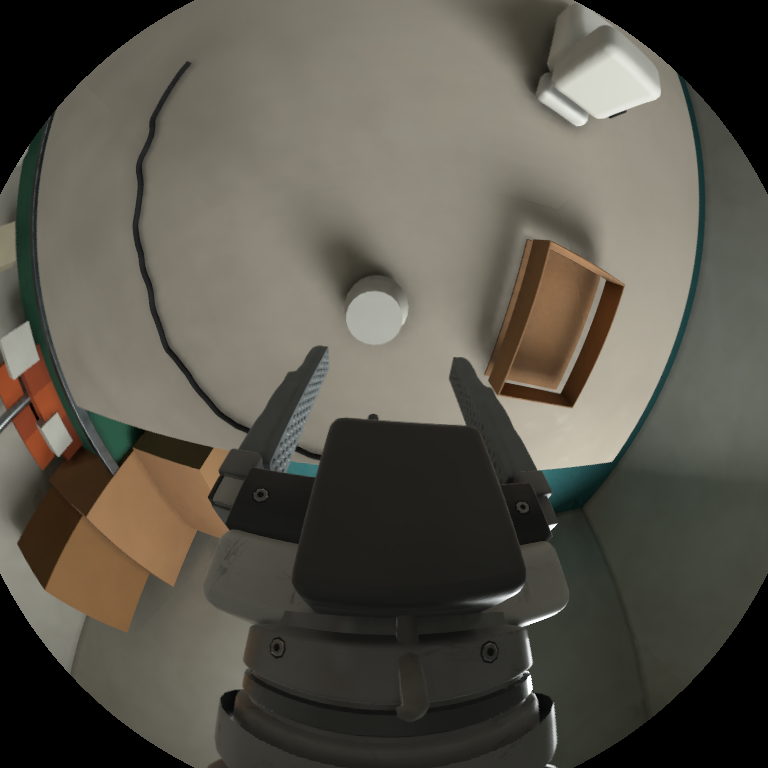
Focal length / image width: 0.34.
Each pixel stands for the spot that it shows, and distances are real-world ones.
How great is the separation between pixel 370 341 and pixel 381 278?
0.222 ft

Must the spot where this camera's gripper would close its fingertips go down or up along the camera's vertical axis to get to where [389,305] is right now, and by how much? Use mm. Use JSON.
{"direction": "up", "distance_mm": 56}

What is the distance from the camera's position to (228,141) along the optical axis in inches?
6.49

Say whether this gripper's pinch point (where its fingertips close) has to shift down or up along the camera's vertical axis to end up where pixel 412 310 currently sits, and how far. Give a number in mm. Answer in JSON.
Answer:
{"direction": "up", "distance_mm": 68}

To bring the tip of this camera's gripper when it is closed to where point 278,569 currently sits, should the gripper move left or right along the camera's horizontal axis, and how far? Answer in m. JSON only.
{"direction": "left", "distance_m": 0.025}

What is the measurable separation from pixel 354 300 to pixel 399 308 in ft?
0.135

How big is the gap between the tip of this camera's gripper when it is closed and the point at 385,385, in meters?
0.163

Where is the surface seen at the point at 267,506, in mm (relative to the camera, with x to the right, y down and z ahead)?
(-28, 29, 52)

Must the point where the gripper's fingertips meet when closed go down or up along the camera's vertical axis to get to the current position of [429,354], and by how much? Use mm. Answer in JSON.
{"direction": "up", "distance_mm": 22}

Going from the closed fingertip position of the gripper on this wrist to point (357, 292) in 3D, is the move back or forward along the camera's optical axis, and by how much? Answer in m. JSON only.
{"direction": "forward", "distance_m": 0.075}

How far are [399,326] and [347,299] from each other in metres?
0.066

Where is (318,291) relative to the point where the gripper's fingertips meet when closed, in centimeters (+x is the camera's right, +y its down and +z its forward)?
(-7.7, -8.9, 10.2)

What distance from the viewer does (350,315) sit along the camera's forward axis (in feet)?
0.751

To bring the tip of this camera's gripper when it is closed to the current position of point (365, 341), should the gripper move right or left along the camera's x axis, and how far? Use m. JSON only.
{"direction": "left", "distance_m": 0.022}

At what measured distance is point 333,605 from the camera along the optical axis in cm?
2.3

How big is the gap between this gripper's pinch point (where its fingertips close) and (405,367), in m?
0.151

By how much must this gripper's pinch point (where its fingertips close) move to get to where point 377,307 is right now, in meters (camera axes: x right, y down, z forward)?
(-0.010, -0.055, 0.057)

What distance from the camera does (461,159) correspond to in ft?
0.619

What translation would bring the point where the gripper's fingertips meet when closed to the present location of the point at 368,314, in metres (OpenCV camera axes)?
(-0.018, -0.049, 0.060)

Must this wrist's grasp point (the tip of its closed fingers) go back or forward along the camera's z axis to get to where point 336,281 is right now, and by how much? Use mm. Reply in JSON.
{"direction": "forward", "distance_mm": 96}
